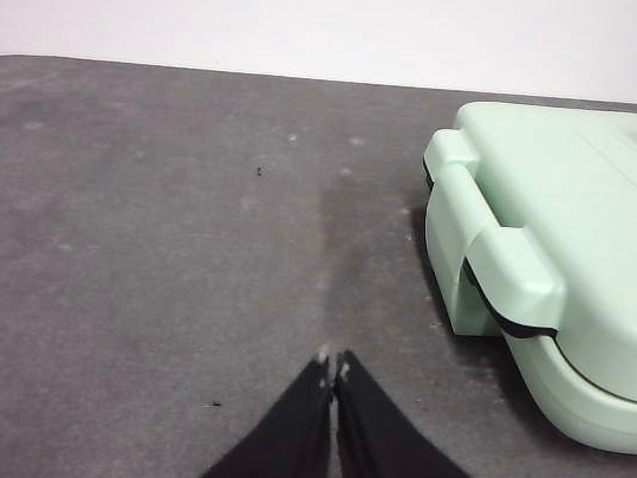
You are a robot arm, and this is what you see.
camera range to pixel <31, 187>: 0.406 meters
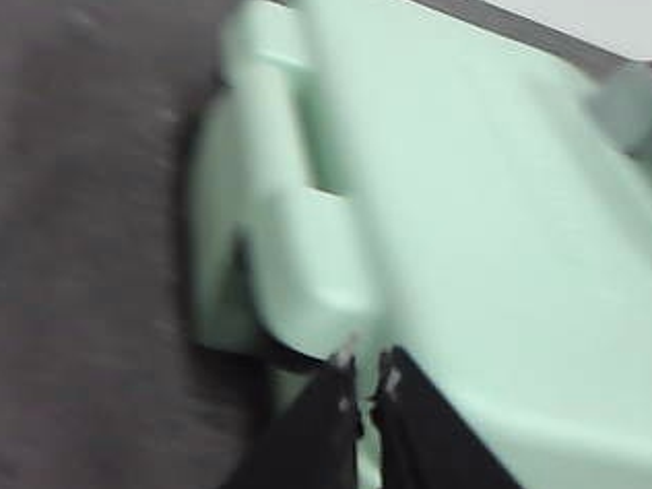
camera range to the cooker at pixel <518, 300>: 0.263 meters
